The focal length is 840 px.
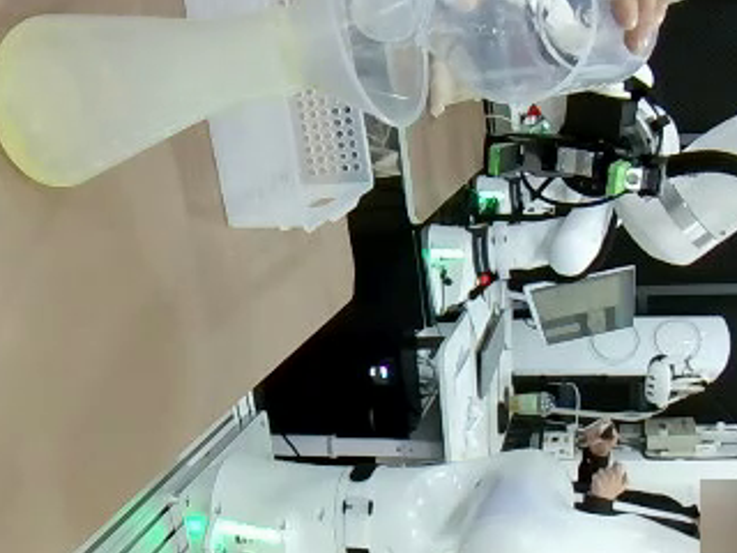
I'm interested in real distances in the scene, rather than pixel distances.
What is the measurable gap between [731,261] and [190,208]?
4.861 m

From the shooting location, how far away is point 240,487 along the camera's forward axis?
0.887 meters

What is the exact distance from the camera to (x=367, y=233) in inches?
80.29

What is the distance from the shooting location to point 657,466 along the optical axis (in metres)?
4.772

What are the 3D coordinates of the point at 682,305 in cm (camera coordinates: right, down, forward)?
(198.7, 13.7, 503.4)

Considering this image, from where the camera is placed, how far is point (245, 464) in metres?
0.908

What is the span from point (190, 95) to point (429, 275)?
157.9 cm

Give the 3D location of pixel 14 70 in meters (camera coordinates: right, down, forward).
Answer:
(-0.190, -0.118, 0.422)

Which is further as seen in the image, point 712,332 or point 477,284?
point 712,332

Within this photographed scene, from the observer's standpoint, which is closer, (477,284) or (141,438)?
(141,438)

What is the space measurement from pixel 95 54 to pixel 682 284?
5053 millimetres

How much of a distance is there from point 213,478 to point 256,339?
9.03 inches

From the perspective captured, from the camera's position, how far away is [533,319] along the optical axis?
121.55 inches

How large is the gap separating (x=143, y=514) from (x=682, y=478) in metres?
4.509

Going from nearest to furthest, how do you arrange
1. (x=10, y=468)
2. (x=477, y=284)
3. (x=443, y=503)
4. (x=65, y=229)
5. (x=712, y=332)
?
(x=10, y=468) < (x=65, y=229) < (x=443, y=503) < (x=477, y=284) < (x=712, y=332)

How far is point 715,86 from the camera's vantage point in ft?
15.590

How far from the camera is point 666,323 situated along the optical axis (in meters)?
4.138

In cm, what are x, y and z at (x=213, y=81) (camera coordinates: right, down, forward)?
(-7.6, -9.9, 40.7)

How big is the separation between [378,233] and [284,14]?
1606mm

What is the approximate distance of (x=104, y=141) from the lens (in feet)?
1.403

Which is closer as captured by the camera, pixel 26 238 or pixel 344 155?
pixel 26 238

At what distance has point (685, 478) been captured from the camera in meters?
4.641

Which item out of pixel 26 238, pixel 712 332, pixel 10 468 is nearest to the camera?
pixel 10 468
